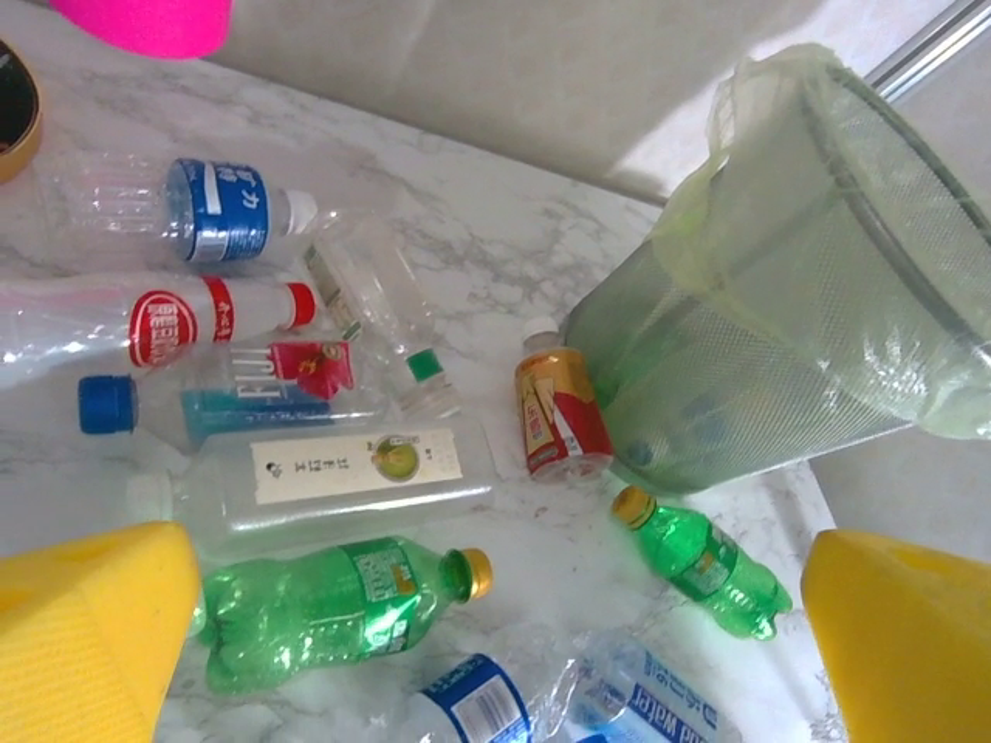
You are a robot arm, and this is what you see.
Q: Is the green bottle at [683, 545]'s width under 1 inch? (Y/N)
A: N
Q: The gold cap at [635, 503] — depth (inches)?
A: About 18.6 inches from the camera.
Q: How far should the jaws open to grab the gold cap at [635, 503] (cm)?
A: 2.9 centimetres wide.
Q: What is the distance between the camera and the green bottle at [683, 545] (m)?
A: Close to 0.464 metres.
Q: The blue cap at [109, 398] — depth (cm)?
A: Roughly 30.2 centimetres from the viewpoint.
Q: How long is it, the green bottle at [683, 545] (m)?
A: It measures roughly 0.157 metres.
